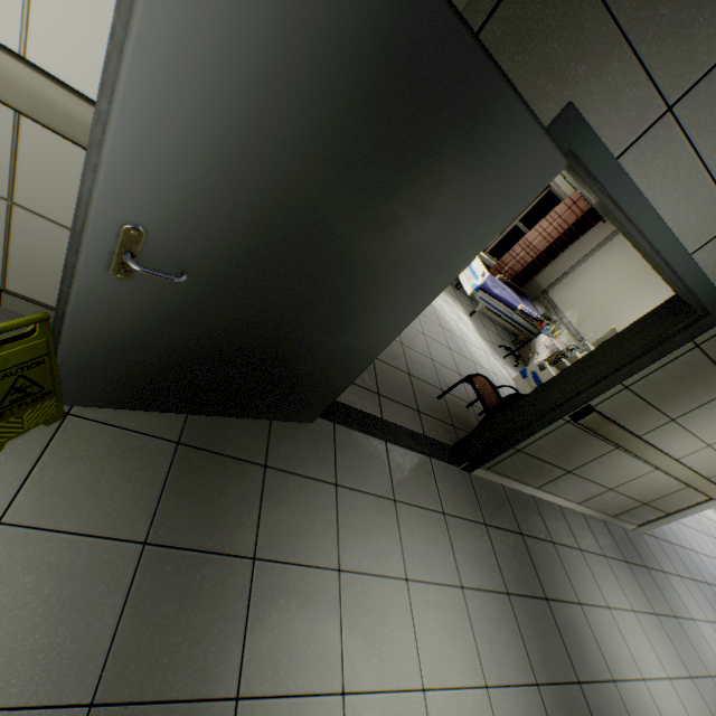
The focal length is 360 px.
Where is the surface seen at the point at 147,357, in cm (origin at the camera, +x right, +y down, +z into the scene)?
(-93, 0, 158)

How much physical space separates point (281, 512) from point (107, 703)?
941 millimetres

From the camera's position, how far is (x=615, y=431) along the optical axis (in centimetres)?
300

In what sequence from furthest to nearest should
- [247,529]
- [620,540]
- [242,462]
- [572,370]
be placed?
[620,540] → [572,370] → [242,462] → [247,529]

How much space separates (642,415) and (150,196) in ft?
12.0

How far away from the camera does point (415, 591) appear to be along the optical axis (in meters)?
2.19

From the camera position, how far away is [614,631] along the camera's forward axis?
3.15m

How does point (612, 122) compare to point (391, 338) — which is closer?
point (612, 122)

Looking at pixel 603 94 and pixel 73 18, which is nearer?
pixel 73 18

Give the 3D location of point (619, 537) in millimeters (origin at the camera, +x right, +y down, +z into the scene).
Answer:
(3235, 2224, 4434)

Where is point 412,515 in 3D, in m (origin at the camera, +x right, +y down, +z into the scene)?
(0.39, 1.13, 2.58)

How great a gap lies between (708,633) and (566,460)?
3.26 meters

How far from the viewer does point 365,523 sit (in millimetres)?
2289

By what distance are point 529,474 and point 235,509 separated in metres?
2.90

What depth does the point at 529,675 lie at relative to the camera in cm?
230

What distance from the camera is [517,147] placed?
52.1 inches

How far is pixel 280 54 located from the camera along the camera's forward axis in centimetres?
92

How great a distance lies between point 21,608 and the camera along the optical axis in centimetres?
122

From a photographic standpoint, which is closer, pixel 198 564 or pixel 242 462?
pixel 198 564

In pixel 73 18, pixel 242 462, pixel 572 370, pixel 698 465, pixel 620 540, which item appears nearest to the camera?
pixel 73 18

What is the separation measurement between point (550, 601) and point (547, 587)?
0.33 feet

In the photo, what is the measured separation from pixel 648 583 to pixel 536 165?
5.05 metres

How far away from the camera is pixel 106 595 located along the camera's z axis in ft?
4.47
